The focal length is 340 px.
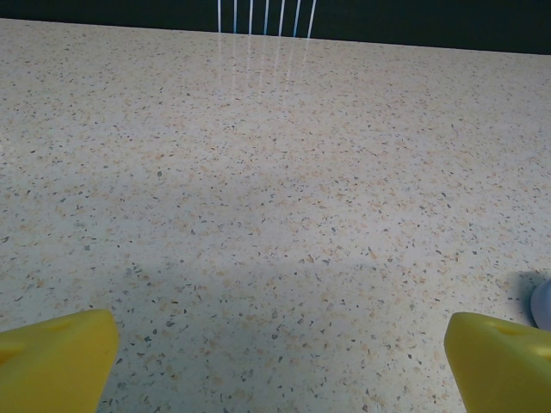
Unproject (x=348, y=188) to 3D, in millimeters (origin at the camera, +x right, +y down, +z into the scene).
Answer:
(54, -13, 248)

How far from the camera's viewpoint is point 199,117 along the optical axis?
28.6 cm

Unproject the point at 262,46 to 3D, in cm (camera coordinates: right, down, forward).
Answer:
(-1.5, -18.6, 38.8)

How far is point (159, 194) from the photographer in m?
0.22

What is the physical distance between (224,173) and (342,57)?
24.2 cm

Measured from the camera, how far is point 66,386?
0.234 ft

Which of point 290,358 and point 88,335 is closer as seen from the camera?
point 88,335

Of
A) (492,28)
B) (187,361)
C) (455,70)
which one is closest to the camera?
(187,361)

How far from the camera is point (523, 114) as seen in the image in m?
0.35

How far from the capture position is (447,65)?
410 millimetres

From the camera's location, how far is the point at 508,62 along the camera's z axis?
0.44 meters

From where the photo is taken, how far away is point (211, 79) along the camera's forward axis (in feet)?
1.08

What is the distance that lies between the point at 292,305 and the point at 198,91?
0.22 m

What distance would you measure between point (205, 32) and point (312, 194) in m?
0.28

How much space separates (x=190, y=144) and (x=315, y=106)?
127 mm

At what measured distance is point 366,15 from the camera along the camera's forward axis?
0.41 m

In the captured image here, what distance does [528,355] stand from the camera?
66 mm

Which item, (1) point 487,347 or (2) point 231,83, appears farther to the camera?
(2) point 231,83

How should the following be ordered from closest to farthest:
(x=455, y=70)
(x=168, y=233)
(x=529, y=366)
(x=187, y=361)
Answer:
(x=529, y=366)
(x=187, y=361)
(x=168, y=233)
(x=455, y=70)

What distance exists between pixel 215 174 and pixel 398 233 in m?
0.13

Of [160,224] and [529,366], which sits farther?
[160,224]

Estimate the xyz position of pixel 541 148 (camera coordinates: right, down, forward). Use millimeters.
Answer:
(250, -54, 312)

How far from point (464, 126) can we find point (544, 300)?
19.2 cm
